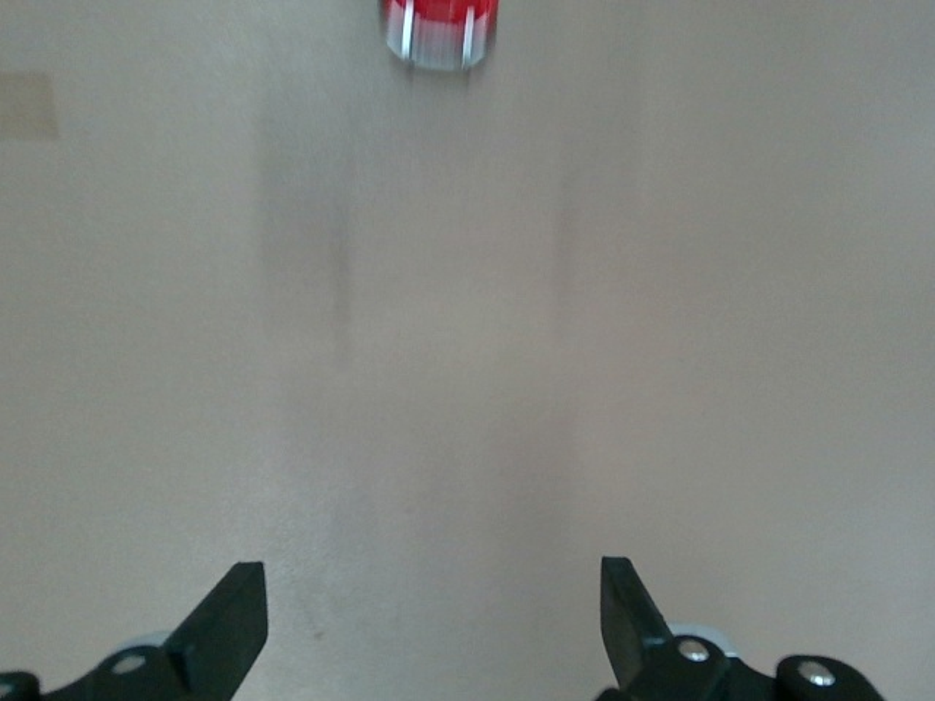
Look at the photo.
Question: How much space is there between your fingertips and the beetle toy at (440,34)?
Answer: The fingertips are 19.8 centimeters from the beetle toy at (440,34).

